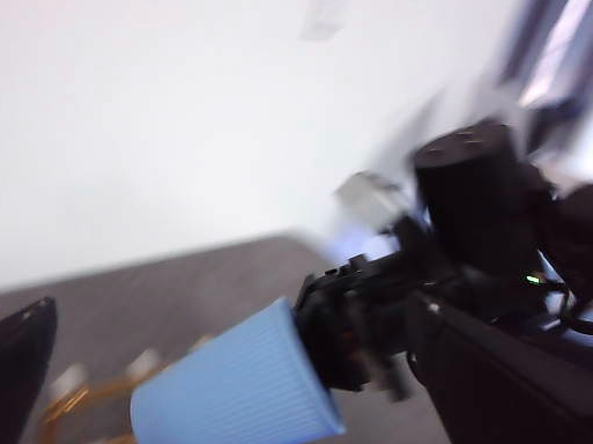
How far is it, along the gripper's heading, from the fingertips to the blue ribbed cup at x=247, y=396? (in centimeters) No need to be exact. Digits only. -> 13
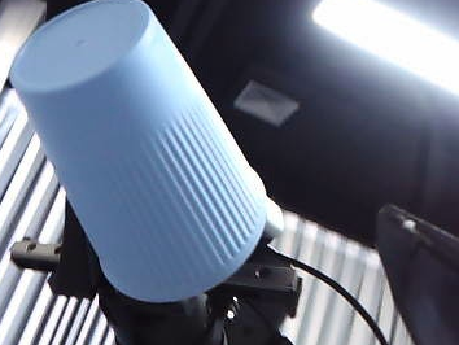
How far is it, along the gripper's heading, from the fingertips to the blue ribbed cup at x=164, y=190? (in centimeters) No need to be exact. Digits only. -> 8
